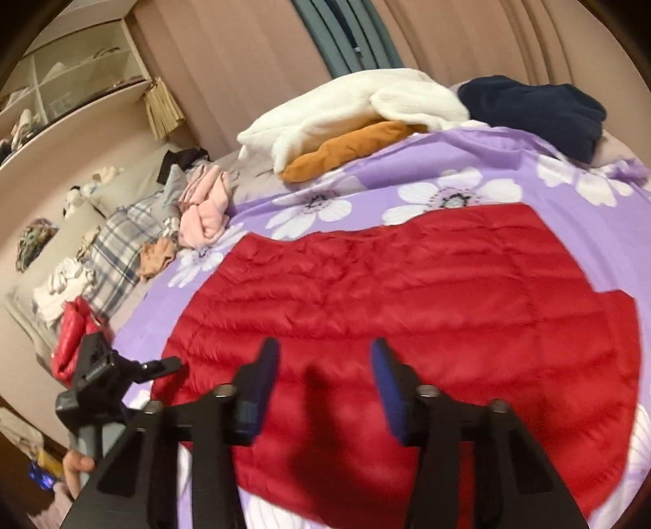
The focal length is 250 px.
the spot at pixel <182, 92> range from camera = 110.4 centimetres
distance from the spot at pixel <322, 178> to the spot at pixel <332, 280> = 35.3 centimetres
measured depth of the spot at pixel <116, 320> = 60.9 centimetres
